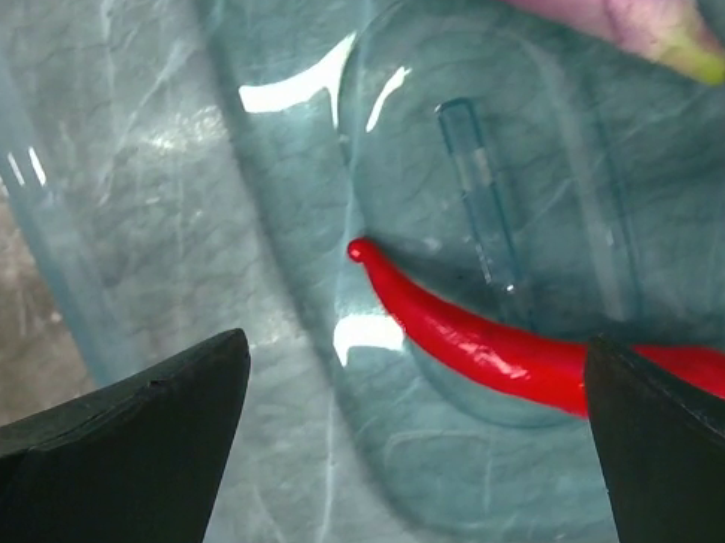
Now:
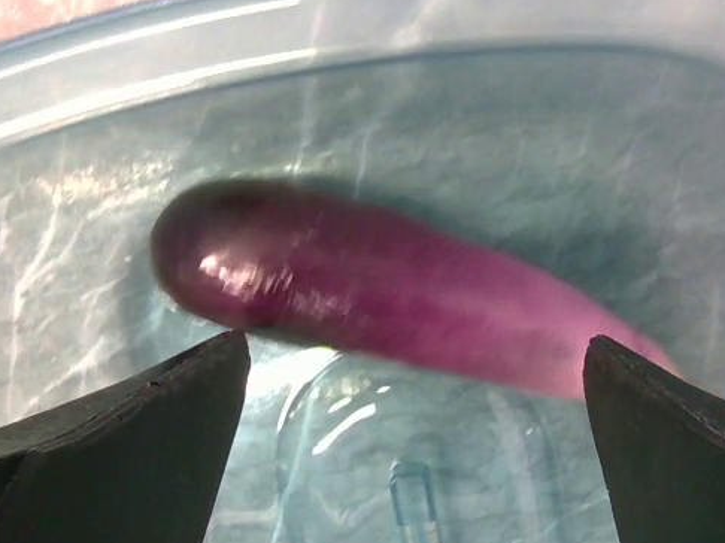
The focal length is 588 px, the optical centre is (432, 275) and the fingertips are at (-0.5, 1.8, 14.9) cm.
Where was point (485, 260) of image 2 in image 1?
out of view
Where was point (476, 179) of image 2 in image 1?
out of view
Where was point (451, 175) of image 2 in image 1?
out of view
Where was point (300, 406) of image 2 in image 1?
[350, 75]
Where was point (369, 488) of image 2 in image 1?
[425, 147]
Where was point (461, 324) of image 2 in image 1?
out of view
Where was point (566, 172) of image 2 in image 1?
out of view
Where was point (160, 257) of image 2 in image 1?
out of view
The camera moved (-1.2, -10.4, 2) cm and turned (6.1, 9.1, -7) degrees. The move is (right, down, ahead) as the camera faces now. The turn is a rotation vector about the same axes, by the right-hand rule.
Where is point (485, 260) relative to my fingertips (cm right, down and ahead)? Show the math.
Same point in image 1: out of view, so can't triangulate
Depth by eye ≈ 16.6 cm
Right of the camera = (x - centre x) * depth / focal length = (485 - 432) * 16.6 / 588 = 1.5 cm
Down from the camera = (y - centre y) * depth / focal length = (260 - 275) * 16.6 / 588 = -0.4 cm
Offset = (right, down, depth) - fingertips = (1.5, -0.4, 16.6) - (-0.5, 1.8, 14.9) = (2.0, -2.2, 1.7) cm
If I closed now, would that point be between the fingertips? no
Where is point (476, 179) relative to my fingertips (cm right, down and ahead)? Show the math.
Same point in image 1: out of view, so can't triangulate
Depth by eye ≈ 18.5 cm
Right of the camera = (x - centre x) * depth / focal length = (476 - 432) * 18.5 / 588 = 1.4 cm
Down from the camera = (y - centre y) * depth / focal length = (179 - 275) * 18.5 / 588 = -3.0 cm
Offset = (right, down, depth) - fingertips = (1.4, -3.0, 18.5) - (-0.5, 1.8, 14.9) = (1.9, -4.8, 3.6) cm
If I closed now, would that point be between the fingertips? no
